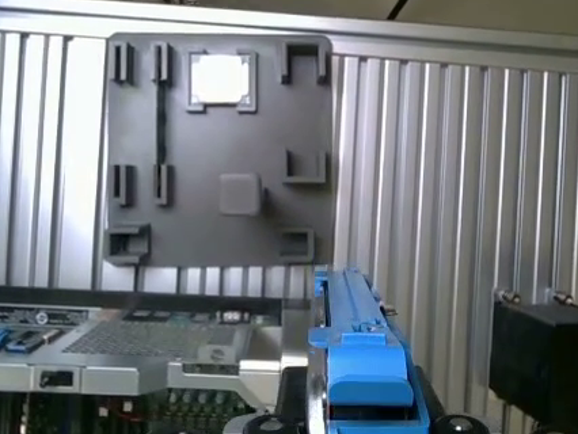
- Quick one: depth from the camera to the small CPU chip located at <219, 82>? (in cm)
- 48.5 cm.
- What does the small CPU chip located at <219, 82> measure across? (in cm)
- 5.8 cm.
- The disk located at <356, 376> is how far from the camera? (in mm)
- 103 mm.
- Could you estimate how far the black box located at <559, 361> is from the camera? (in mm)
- 417 mm.
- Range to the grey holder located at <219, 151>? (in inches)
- 19.6 in.
